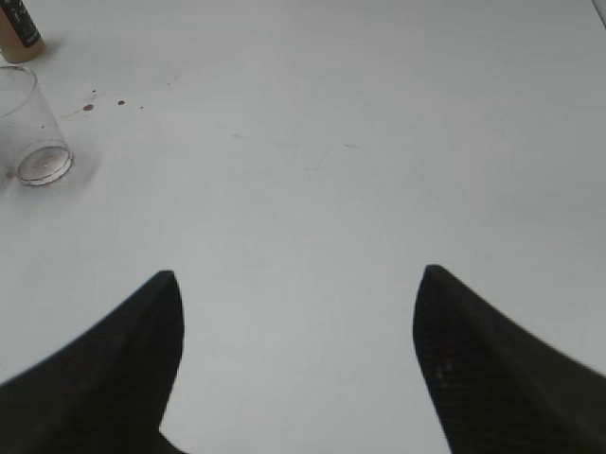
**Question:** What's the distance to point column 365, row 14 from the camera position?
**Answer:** Depth: 57.7 cm.

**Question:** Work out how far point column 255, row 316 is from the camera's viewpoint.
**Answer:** 34.8 cm from the camera.

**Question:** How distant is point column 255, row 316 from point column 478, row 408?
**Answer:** Straight line: 27.3 cm.

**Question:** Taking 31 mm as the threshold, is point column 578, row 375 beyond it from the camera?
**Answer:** Yep.

